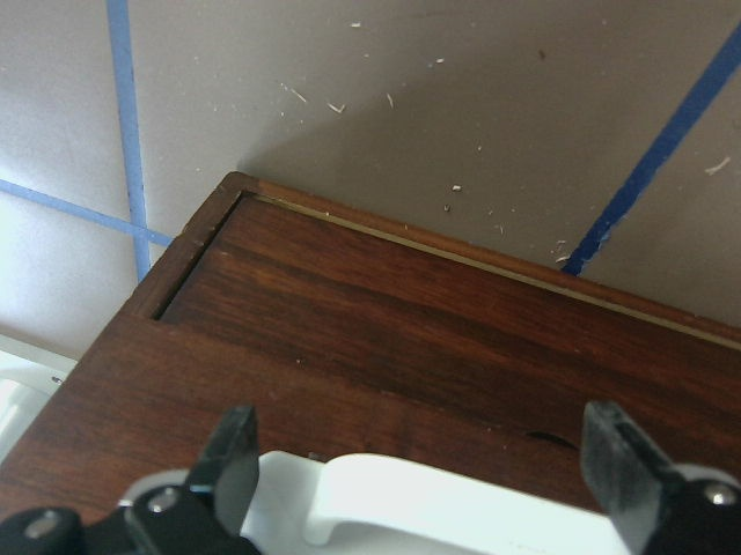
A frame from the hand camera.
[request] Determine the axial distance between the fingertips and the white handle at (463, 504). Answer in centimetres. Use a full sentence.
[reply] The remaining forward travel before the fingers are even with the white handle at (463, 504) is 0.5 centimetres.
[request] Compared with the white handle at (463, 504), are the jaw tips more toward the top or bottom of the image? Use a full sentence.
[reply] The jaw tips are closer to the top edge than the white handle at (463, 504).
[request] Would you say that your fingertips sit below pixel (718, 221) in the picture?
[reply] Yes.
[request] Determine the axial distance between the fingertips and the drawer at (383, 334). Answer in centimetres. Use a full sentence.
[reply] The remaining forward travel before the fingers are even with the drawer at (383, 334) is 7.5 centimetres.
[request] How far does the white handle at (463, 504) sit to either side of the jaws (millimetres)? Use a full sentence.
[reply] To line the gripper up with the white handle at (463, 504), it needs to move 15 millimetres to the right.
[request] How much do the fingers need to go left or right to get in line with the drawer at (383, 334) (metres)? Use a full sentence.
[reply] The off-center distance of the drawer at (383, 334) from the gripper centerline is 0.011 metres to the left.
